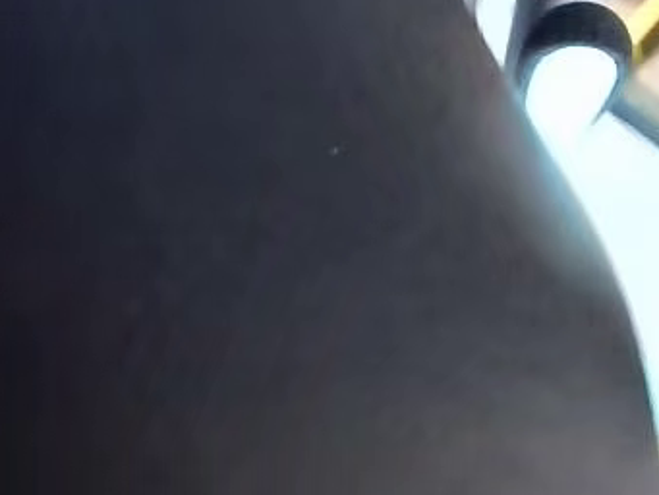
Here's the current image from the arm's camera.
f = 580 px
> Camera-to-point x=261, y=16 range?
Looks like 6.3 centimeters.
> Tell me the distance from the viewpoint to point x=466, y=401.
Roughly 6.6 centimeters.
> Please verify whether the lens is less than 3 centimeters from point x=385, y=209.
no
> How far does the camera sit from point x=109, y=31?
I'd estimate 6.0 centimeters.
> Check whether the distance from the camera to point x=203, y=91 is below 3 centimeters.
no
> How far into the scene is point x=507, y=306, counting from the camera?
Somewhere near 7.2 centimeters.
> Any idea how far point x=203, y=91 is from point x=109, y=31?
approx 1.1 centimeters
